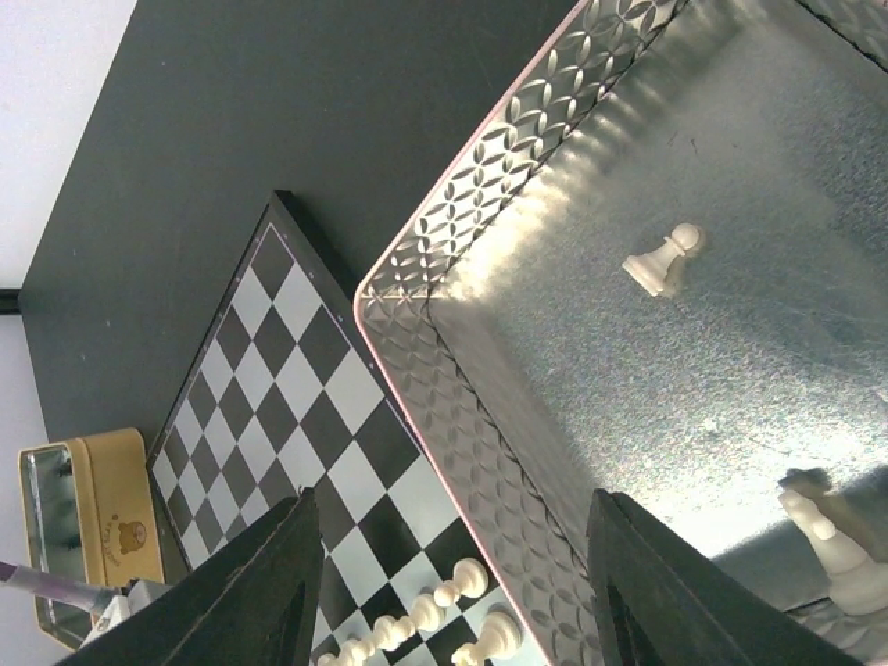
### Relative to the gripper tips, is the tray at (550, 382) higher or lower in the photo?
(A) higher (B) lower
(A)

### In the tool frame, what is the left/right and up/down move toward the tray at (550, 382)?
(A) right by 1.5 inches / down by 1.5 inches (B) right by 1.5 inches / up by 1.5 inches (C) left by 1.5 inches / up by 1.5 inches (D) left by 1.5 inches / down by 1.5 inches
(A)

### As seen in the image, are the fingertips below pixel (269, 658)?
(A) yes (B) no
(B)

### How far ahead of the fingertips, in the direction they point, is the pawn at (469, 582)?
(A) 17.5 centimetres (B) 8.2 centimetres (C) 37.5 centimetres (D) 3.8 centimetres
(B)

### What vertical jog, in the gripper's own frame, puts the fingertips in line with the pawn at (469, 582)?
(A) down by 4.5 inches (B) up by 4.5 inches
(A)

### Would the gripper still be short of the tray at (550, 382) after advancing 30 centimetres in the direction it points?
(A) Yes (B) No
(B)

